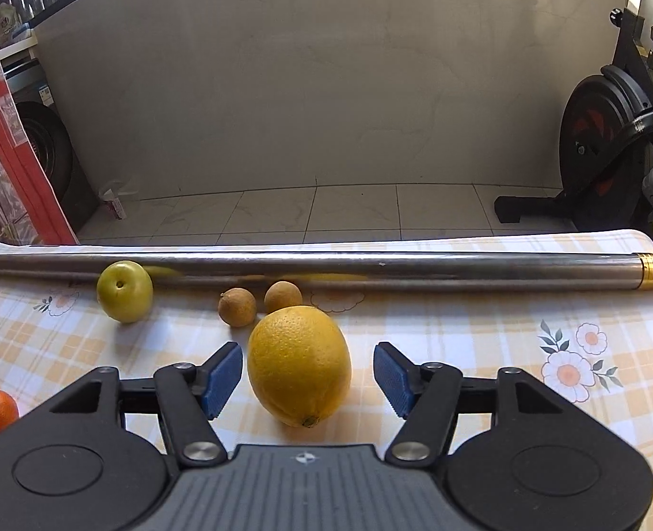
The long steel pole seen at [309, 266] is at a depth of 247 mm.
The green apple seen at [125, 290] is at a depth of 230 mm.
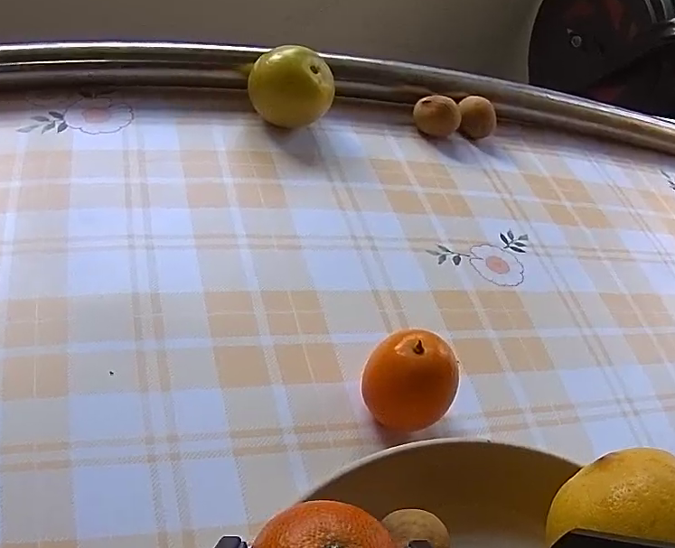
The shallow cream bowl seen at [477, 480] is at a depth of 220 mm.
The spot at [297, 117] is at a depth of 367 mm.
